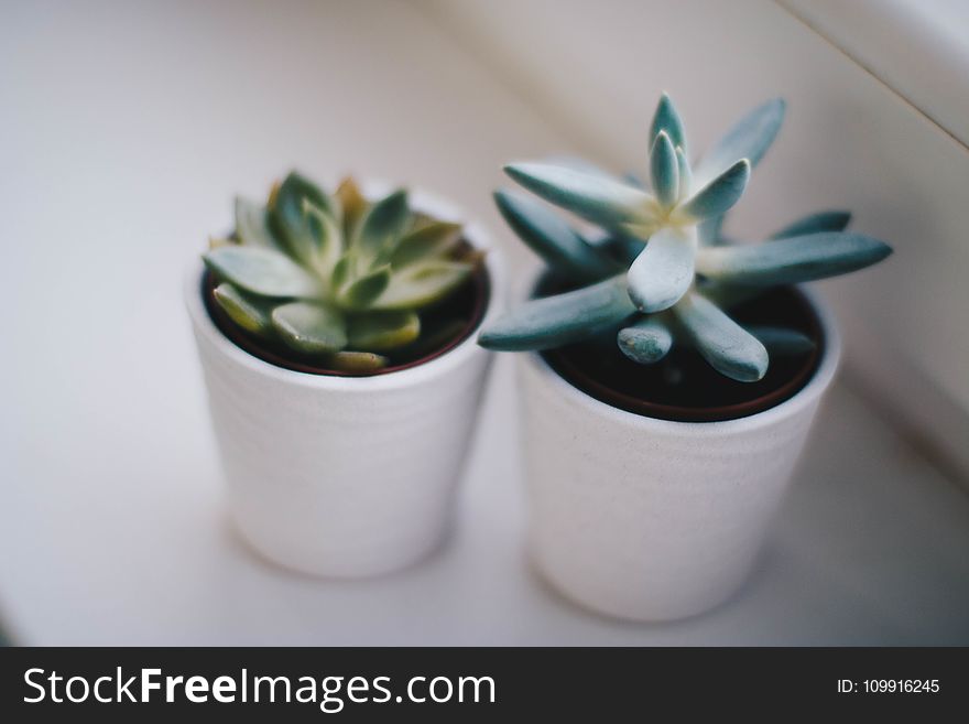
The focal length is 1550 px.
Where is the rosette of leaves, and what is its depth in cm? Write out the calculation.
Location: (667, 252)
Edge pixels: (525, 242), (882, 242)
Apparent size = 882 - 525 = 357 px
Physical size ≈ 7.0 cm
Depth = focal length · physical size / apparent size = 1550 · 7.0 / 357 = 30.4 cm
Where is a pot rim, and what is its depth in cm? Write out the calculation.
Location: (366, 381)
Edge pixels: (218, 350), (502, 278)
Apparent size = √((502 - 218)² + (350 - 278)²) = 293 px
Physical size ≈ 6.0 cm
Depth = focal length · physical size / apparent size = 1550 · 6.0 / 293 = 31.7 cm
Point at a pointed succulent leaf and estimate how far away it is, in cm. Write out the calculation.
Location: (792, 258)
Edge pixels: (697, 269), (891, 249)
Apparent size = √((891 - 697)² + (269 - 249)²) = 195 px
Physical size ≈ 3.9 cm
Depth = focal length · physical size / apparent size = 1550 · 3.9 / 195 = 31.0 cm
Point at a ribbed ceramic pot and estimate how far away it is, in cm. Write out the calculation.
Location: (344, 442)
Edge pixels: (228, 498), (486, 373)
Apparent size = √((486 - 228)² + (498 - 373)²) = 287 px
Physical size ≈ 6.0 cm
Depth = focal length · physical size / apparent size = 1550 · 6.0 / 287 = 32.4 cm
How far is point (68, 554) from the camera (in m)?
0.352
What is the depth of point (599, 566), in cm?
33.7
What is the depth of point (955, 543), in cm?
36.6
